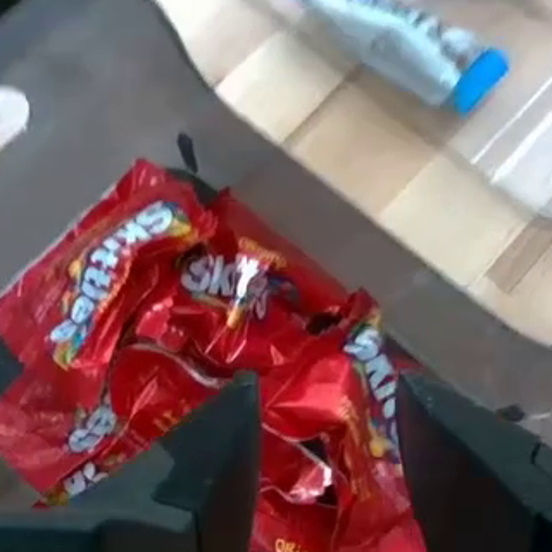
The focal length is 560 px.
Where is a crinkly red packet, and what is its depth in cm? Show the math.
Pixel: (61, 314)
Edge pixels: (37, 360), (166, 175)
Span in pixels = √((166 - 37)² + (360 - 175)²) = 226 px
Real span ≈ 7.6 cm
Depth = focal length × real span / span in pixels = 560 × 7.6 / 226 = 18.8 cm
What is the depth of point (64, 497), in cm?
16.4
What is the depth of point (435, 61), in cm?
20.8
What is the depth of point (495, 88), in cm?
22.9
